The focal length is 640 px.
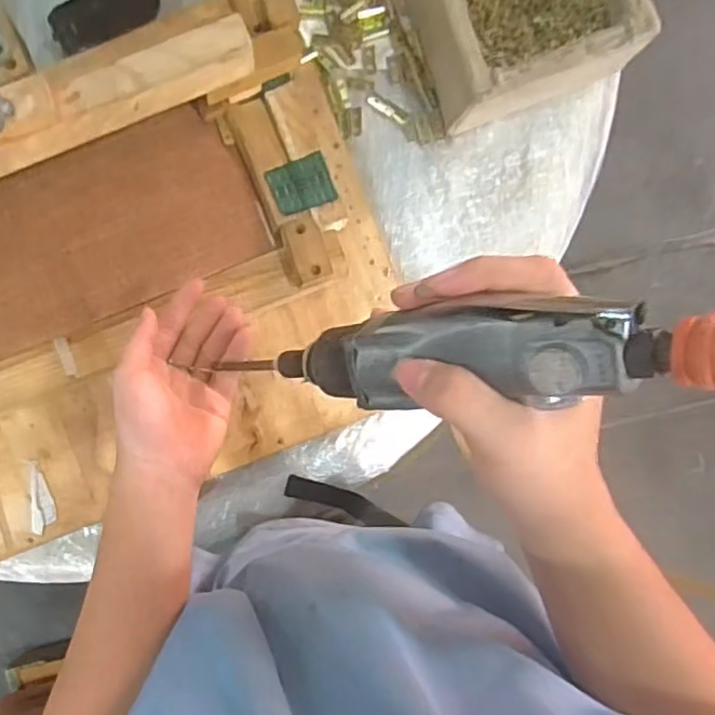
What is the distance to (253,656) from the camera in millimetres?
306

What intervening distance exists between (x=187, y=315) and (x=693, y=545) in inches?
59.76

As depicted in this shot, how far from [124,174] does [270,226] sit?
14.3cm

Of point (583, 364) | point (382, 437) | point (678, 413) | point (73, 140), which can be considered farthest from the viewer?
point (678, 413)

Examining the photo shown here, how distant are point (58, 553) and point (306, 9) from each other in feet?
2.026

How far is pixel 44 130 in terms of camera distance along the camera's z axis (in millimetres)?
515

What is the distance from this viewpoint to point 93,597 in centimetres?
37.3

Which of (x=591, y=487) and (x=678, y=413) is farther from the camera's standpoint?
(x=678, y=413)

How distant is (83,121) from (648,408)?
4.516 feet

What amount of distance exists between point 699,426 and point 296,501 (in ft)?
3.868

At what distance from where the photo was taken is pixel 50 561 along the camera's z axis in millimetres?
593

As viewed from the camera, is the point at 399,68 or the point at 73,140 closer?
the point at 73,140

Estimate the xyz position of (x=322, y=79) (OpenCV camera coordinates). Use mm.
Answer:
(-47, -276, 694)

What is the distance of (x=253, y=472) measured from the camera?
65.5 centimetres

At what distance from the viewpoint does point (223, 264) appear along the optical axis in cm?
60.2

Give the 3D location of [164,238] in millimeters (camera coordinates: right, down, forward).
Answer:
(-182, -109, 582)

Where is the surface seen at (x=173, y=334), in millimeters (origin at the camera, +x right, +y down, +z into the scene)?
(-146, -17, 482)

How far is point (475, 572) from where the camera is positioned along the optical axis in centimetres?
45.3

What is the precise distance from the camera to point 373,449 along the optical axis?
683 mm

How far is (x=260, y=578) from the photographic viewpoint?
414mm

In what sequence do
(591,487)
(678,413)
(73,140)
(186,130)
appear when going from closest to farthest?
(591,487) < (73,140) < (186,130) < (678,413)

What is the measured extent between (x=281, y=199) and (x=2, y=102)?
254 mm

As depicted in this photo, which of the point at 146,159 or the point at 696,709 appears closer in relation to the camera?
the point at 696,709
